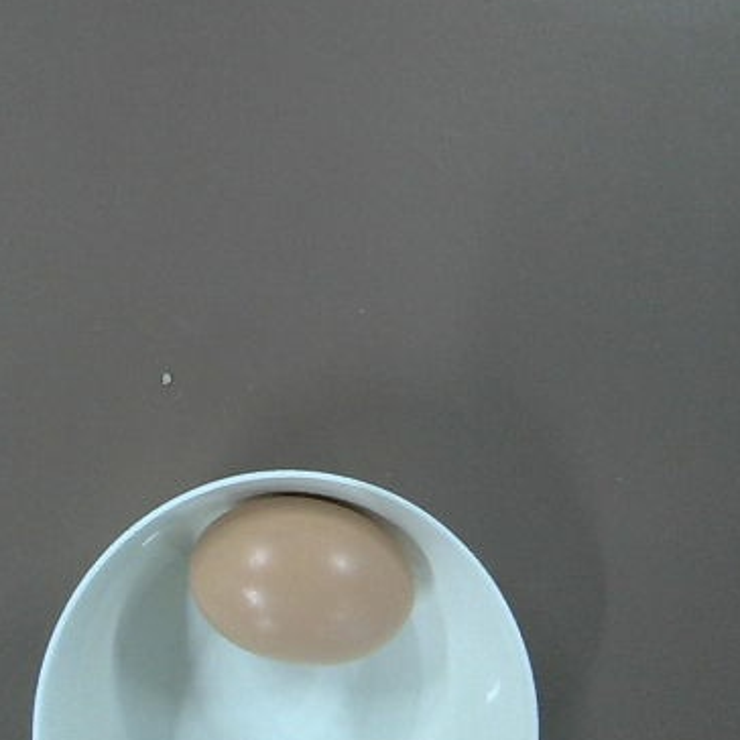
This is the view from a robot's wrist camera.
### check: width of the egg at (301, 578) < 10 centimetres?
Yes.

